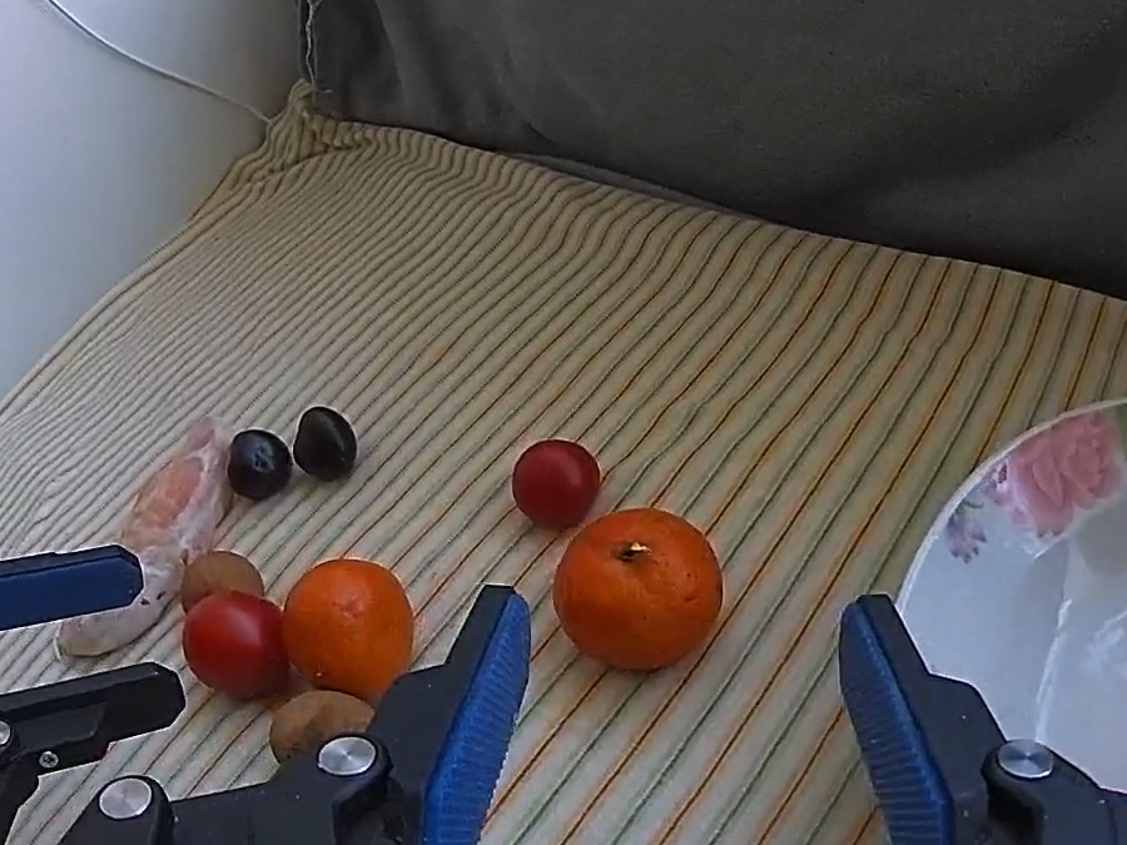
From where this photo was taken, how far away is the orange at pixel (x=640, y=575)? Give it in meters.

Approximately 0.172 m

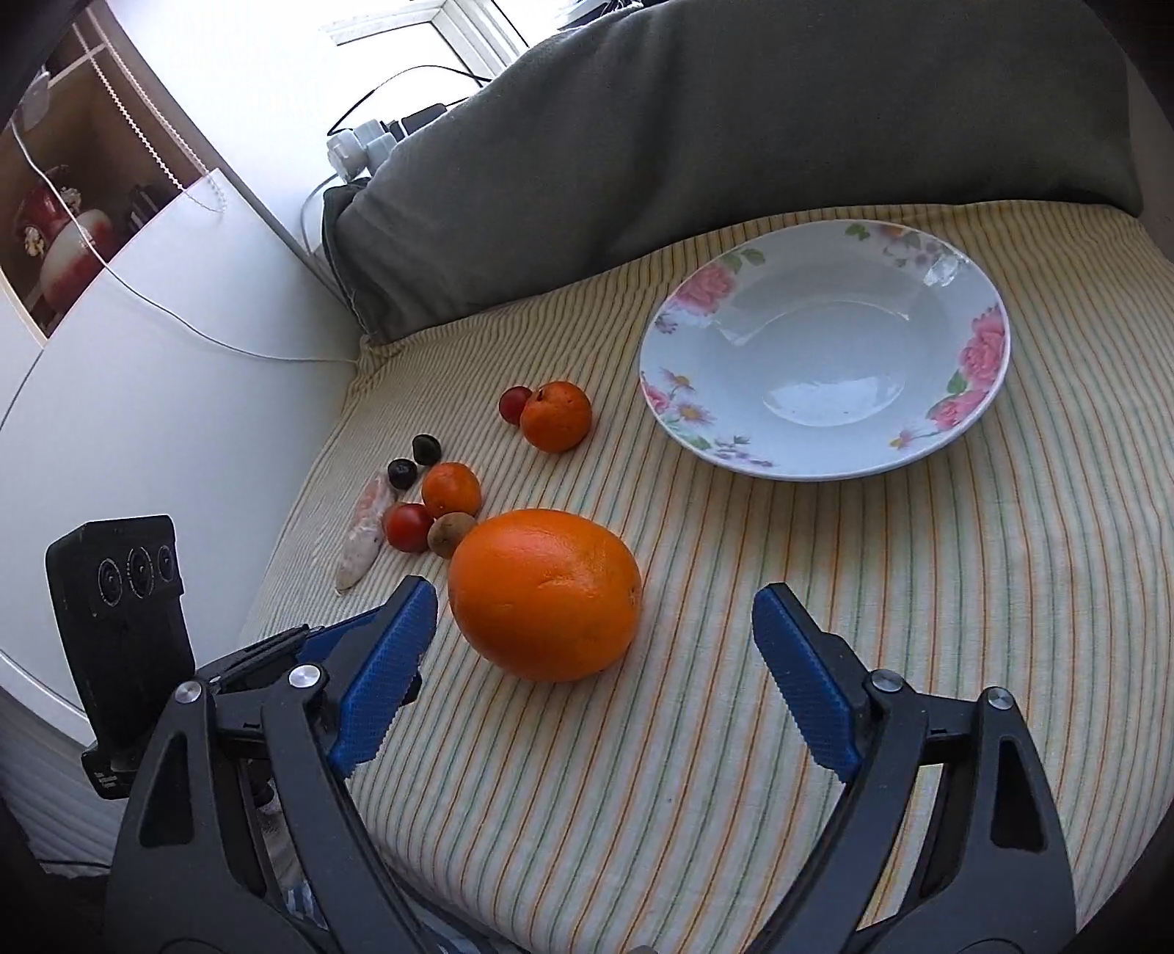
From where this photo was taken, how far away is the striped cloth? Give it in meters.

Approximately 0.119 m

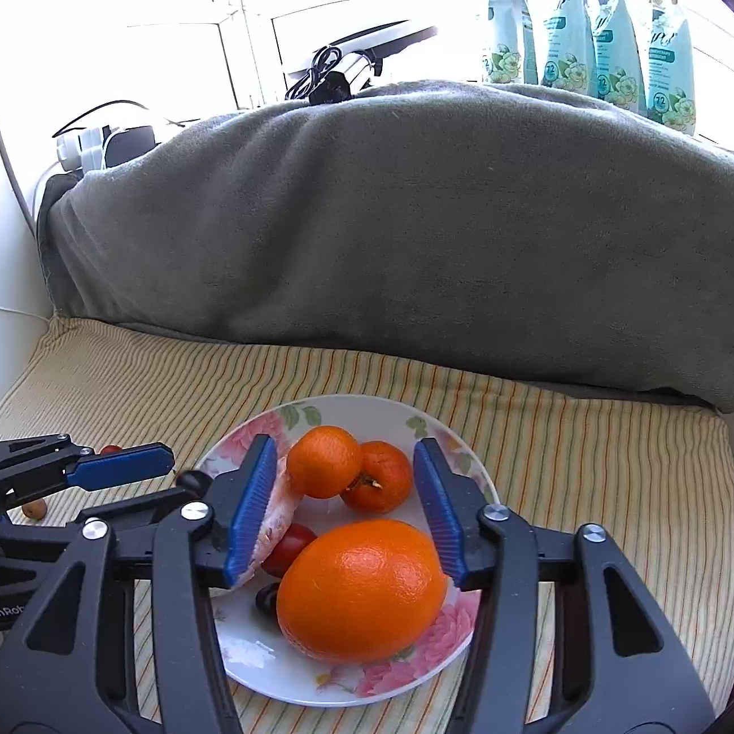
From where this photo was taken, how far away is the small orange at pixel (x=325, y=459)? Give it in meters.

Approximately 0.151 m

